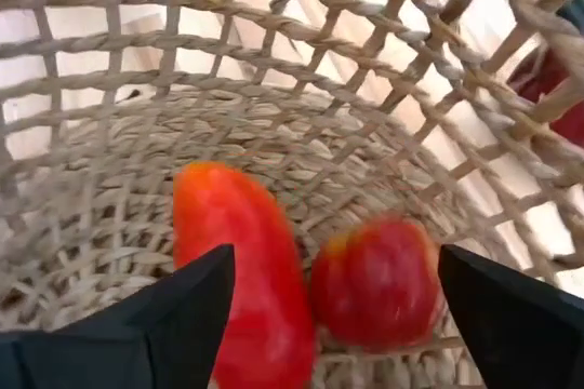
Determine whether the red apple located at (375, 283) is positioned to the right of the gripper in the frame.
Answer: Yep.
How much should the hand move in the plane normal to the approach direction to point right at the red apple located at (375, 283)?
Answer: Right 1.8 centimetres and down 3.0 centimetres.
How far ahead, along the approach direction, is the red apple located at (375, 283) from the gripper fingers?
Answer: About 2.9 centimetres.
